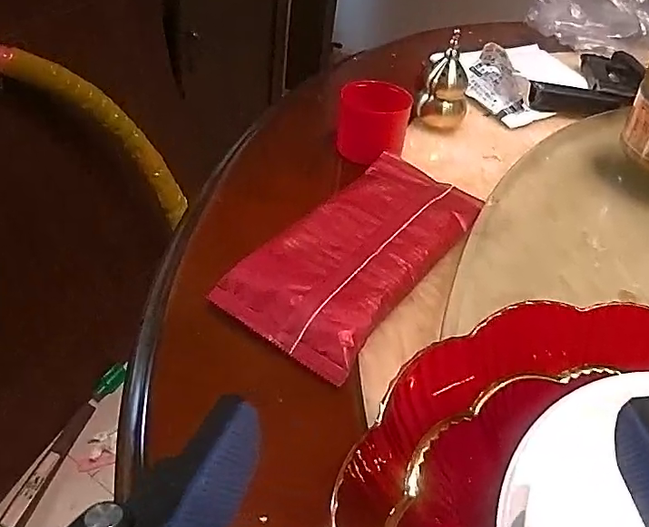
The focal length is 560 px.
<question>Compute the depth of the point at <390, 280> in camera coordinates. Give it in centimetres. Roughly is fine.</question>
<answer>29</answer>
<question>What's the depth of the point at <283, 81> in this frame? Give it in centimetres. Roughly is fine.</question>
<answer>159</answer>
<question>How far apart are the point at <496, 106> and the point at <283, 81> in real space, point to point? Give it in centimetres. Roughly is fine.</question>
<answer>122</answer>
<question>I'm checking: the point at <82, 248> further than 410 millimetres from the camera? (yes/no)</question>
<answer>yes</answer>
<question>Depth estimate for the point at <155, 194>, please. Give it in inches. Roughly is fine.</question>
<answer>41</answer>
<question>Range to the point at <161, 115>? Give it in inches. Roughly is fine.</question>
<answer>45</answer>
